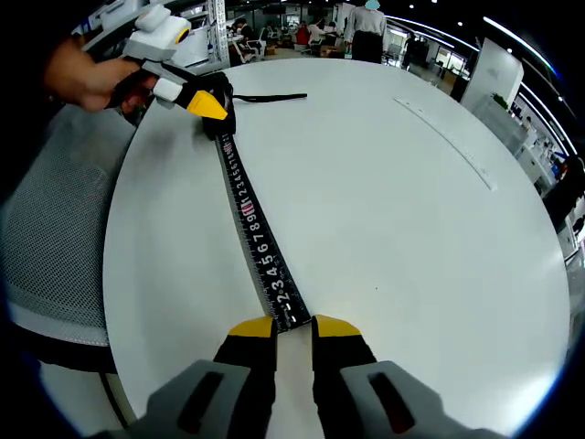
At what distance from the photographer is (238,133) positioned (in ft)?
0.76

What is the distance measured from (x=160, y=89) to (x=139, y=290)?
8.16 inches

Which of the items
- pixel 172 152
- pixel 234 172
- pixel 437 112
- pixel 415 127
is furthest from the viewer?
pixel 437 112

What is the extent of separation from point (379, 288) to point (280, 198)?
0.383ft

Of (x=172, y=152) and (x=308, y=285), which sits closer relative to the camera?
(x=308, y=285)

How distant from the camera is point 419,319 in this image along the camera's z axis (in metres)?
0.12

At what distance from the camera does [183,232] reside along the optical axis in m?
0.16

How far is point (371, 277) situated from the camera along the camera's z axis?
140mm

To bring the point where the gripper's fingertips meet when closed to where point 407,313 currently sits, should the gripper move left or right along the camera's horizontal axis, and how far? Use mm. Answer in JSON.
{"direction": "right", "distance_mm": 85}

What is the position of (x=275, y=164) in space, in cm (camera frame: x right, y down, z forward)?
(-2.1, -6.6, 19.9)

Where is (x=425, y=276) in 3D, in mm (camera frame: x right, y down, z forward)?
(115, 45, 139)

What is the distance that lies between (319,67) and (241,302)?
63.6cm

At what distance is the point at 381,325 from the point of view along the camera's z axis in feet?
0.40

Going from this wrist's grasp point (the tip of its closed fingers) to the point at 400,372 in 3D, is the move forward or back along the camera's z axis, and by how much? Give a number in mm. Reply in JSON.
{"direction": "back", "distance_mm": 79}

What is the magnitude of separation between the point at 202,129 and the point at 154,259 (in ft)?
0.67

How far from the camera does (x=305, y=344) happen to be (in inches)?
4.54

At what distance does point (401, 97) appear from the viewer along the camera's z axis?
1.159 feet

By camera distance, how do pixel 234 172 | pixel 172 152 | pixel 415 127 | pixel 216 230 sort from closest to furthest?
pixel 216 230
pixel 234 172
pixel 172 152
pixel 415 127

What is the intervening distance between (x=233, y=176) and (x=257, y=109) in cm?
16.7

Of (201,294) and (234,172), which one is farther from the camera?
(234,172)

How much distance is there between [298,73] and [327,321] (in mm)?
537

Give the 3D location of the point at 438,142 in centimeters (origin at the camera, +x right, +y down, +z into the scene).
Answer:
(25.8, -15.2, 25.4)

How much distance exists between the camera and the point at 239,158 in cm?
19.1

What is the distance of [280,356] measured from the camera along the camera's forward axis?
4.36 inches

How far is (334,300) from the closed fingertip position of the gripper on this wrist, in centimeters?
2.6

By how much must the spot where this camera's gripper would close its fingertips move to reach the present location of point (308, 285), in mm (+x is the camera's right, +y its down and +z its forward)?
(6, -18, 12)

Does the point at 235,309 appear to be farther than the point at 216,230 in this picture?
No
